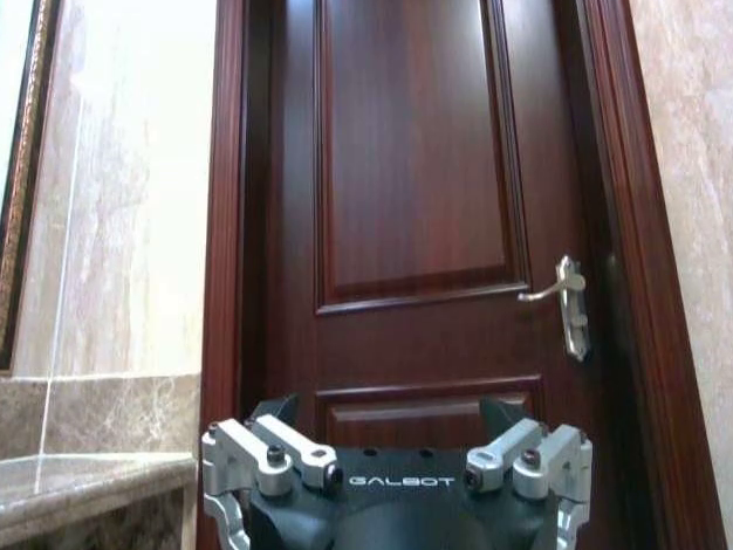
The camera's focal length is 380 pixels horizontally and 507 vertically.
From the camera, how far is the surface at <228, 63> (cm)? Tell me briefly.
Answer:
About 87 centimeters.
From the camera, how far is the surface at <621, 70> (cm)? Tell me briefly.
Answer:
About 66 centimeters.
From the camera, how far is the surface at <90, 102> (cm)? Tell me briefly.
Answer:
About 98 centimeters.
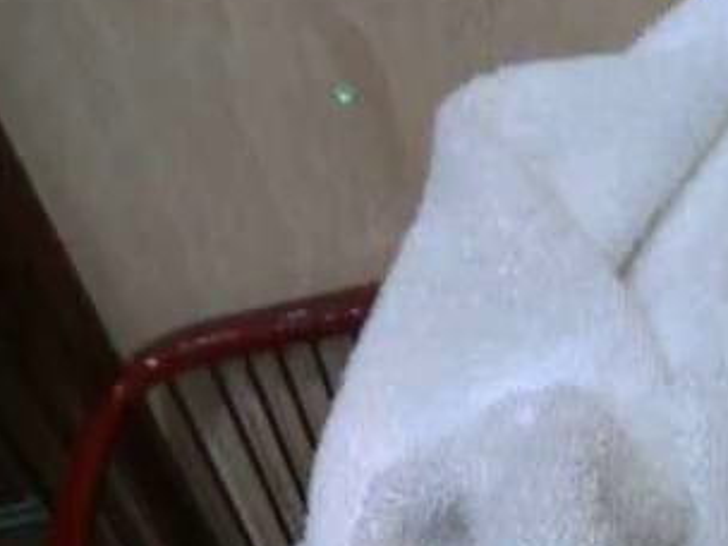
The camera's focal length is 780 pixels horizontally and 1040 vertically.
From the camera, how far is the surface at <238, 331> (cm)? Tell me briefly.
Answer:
About 38 centimeters.
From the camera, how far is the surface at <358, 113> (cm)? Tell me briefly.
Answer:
About 33 centimeters.
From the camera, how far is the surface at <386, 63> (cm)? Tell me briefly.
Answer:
About 32 centimeters.
